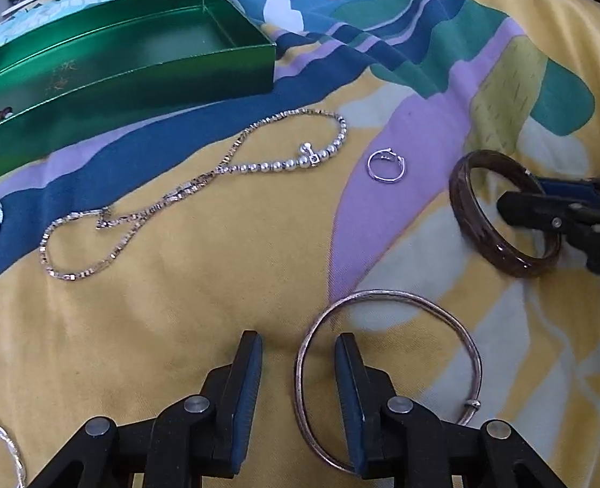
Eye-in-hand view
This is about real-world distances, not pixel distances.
Going straight from the point at x=230, y=31 to the point at x=49, y=341 covers 25 cm.
When the point at x=230, y=31 and the point at x=141, y=399 are compared by distance to the camera, the closer is the point at x=141, y=399.
From the viewpoint of this photo, the point at x=206, y=190 is 14 cm away.
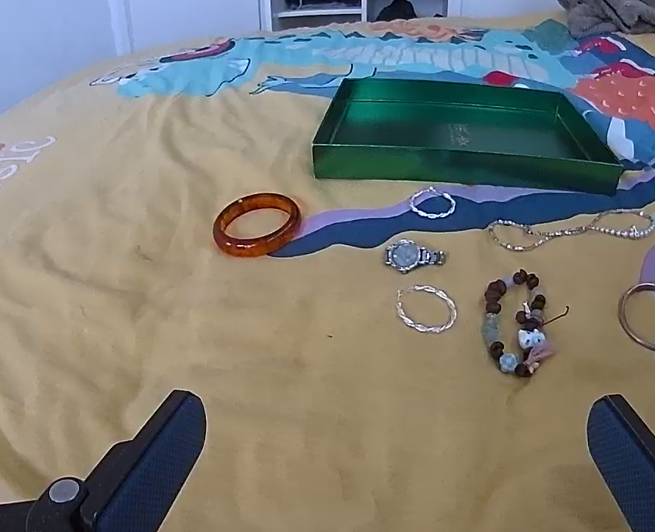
Going straight from the point at x=65, y=493 to the point at x=498, y=31 covers 126 cm.
When the point at x=65, y=493 and the point at x=479, y=522 are compared by distance to the camera, the closer is the point at x=65, y=493.
From the viewpoint of this photo, the point at x=473, y=301 is 29 cm away.
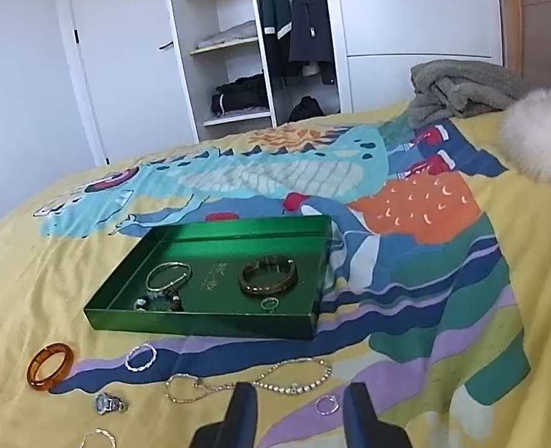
Going straight from the point at x=145, y=128 to the point at x=75, y=177 covers 119 cm.
When the point at x=418, y=24 and the point at x=201, y=24 are compared by distance to the camera, the closer is the point at x=418, y=24.
From the viewpoint of this photo, the point at x=49, y=162 is 226 cm away.
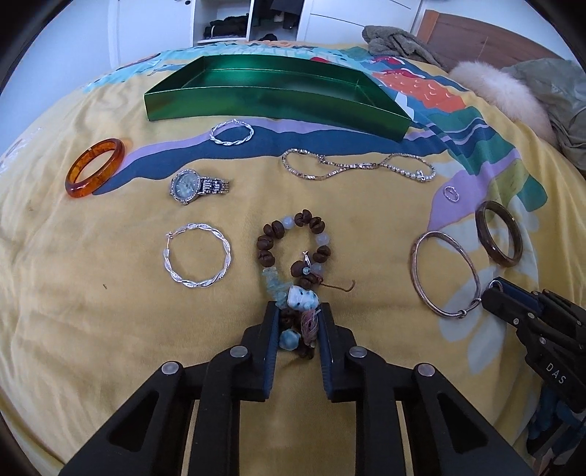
Going straight from the point at x=375, y=104 to the point at x=192, y=389 covers 38 cm.
When the point at x=375, y=104 and the point at x=378, y=80 are compared by distance to the camera, the closer is the point at x=375, y=104.
From the viewpoint of this photo, the point at x=192, y=389 is 6 cm away.
